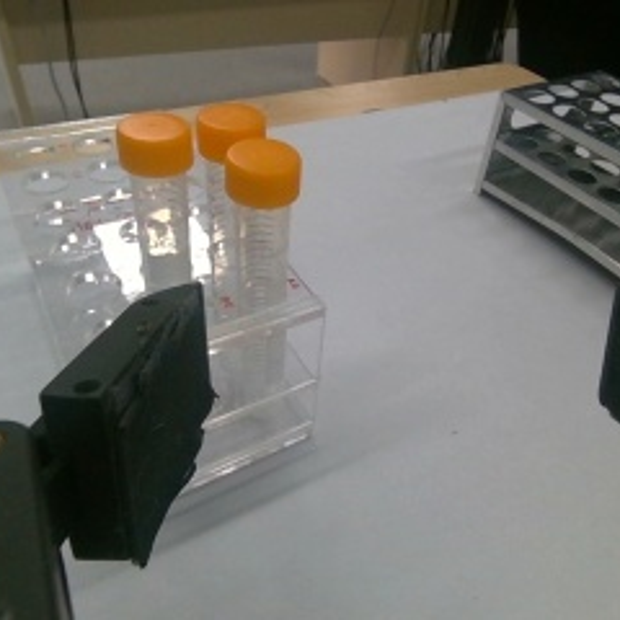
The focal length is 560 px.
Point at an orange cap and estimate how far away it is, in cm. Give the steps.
Pixel: (153, 133)
Edge pixels: (117, 144), (192, 144)
Span in pixels = 192 − 117 = 75 px
Actual span ≈ 2.0 cm
Distance = focal length × actual span ÷ span in pixels = 560 × 2.0 ÷ 75 = 14.9 cm
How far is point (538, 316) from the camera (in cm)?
30.3
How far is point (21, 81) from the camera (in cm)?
137.2
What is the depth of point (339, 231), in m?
0.34
